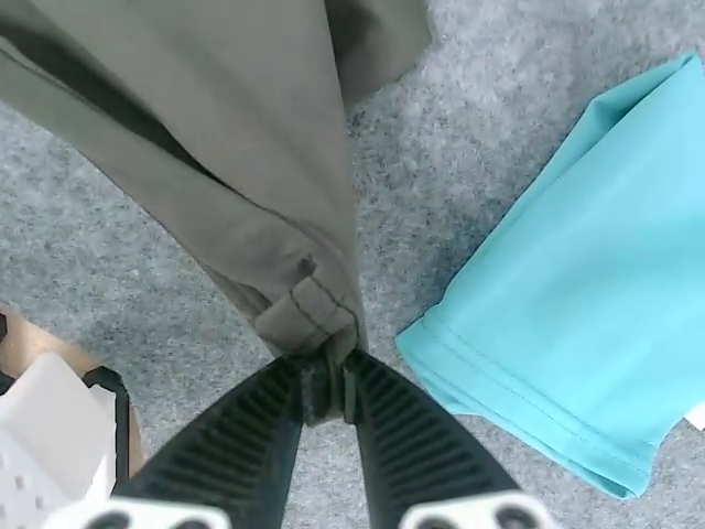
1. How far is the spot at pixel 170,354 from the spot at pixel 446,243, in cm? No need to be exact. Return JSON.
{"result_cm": 13}
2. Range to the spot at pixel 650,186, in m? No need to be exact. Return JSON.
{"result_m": 0.21}
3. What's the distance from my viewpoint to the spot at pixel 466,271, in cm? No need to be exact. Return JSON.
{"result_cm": 21}
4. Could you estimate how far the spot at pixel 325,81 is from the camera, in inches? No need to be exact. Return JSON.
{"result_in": 6}
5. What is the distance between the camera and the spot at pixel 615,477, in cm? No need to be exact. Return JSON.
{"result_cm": 25}
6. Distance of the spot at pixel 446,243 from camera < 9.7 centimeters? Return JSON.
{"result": false}
